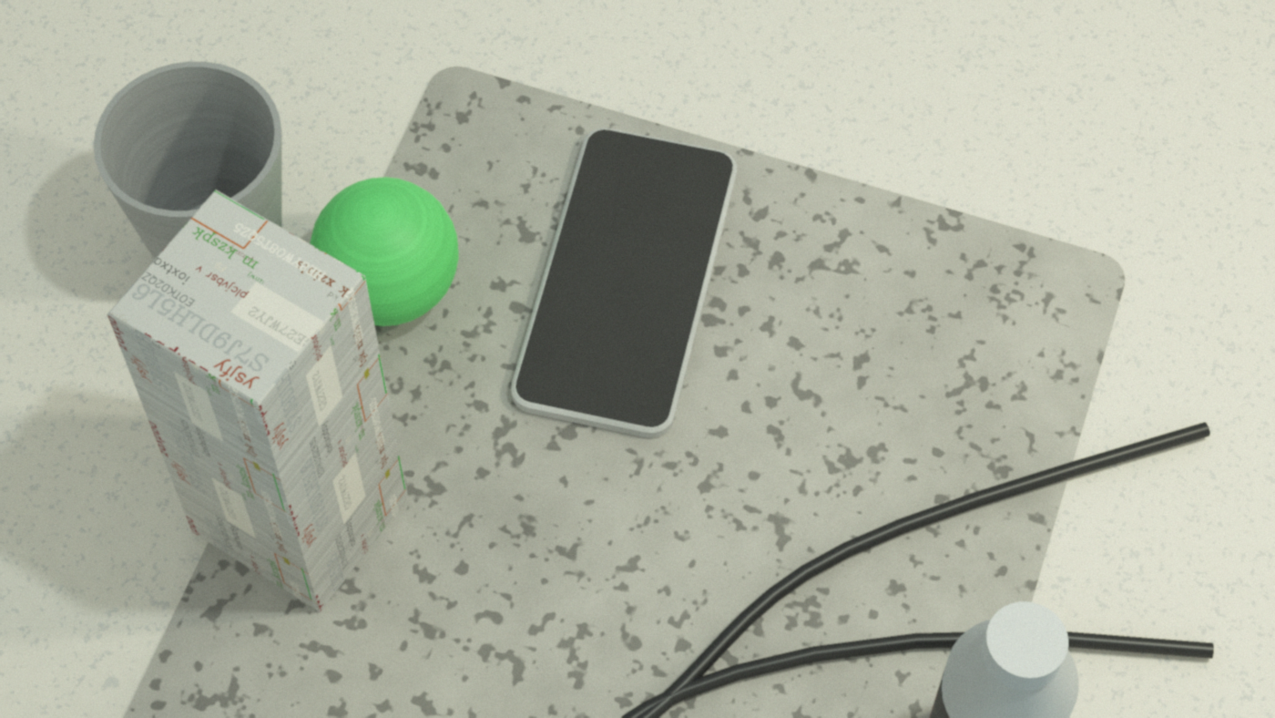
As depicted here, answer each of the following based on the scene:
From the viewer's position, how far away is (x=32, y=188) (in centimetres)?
112.0

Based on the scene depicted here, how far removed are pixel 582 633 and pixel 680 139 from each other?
0.845 ft

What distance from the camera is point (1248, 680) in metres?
1.002

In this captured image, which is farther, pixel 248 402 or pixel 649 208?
pixel 649 208

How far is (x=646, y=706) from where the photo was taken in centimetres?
98.7

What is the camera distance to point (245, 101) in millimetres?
1048

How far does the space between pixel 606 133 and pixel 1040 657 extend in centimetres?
37.4

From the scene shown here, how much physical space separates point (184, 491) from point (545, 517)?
0.157 meters

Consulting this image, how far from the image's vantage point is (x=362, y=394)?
93.1 centimetres

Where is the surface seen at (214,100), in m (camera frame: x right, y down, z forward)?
(-0.189, -0.115, 1.056)

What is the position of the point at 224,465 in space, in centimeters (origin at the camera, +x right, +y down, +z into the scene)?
(-16.2, 4.2, 92.7)

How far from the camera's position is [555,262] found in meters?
1.090

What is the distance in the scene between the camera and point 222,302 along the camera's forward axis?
867 millimetres

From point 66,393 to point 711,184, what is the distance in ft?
1.021

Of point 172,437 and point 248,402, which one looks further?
point 172,437

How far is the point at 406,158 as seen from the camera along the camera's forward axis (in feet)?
3.698

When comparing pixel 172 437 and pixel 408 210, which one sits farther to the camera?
pixel 408 210
